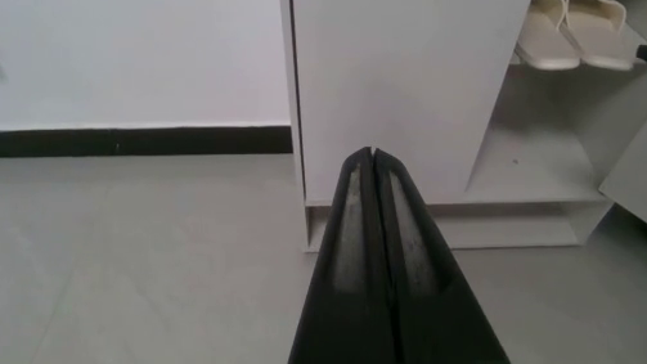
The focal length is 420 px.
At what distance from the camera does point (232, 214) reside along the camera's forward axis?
0.691 meters

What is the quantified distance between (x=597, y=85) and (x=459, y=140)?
0.272 m

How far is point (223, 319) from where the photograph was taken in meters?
0.583

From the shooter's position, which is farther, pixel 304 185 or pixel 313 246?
pixel 313 246

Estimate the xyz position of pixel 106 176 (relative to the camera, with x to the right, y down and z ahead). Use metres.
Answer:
(-0.379, -0.009, 0.740)

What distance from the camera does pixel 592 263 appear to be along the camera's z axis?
25.27 inches

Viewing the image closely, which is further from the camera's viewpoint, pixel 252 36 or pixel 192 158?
pixel 192 158

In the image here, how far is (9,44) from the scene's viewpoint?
2.060 feet

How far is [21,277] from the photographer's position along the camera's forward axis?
0.628 metres

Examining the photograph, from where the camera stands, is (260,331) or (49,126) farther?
(49,126)

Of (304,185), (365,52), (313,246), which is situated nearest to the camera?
(365,52)

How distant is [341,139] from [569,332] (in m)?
0.429

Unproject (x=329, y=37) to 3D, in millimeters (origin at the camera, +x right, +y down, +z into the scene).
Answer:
(6, -131, 378)

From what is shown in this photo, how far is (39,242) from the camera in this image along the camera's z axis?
66.4cm

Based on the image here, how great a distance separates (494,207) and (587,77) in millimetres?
238

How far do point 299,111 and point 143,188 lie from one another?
0.413 metres

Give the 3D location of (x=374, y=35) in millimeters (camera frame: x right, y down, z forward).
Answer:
(47, -134, 378)

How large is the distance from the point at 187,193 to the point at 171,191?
0.093 feet

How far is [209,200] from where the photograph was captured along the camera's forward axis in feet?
2.326

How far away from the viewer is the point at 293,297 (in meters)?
0.604

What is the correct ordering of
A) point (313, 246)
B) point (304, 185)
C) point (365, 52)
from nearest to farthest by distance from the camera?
1. point (365, 52)
2. point (304, 185)
3. point (313, 246)

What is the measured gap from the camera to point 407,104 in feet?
1.431

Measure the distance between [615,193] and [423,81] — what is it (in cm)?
33.3
